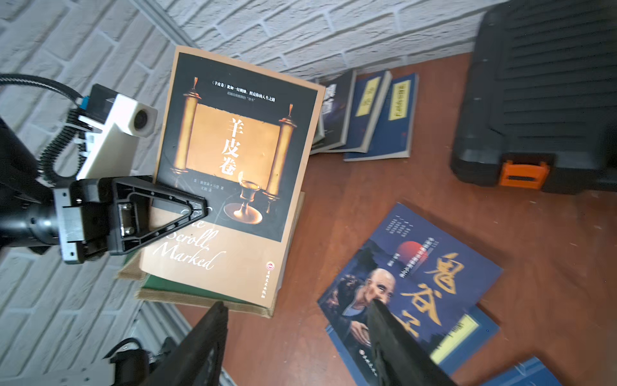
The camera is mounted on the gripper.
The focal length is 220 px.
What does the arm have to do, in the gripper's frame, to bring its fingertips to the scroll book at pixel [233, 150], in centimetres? 7.3 left / 2.3 up / 15.5 forward
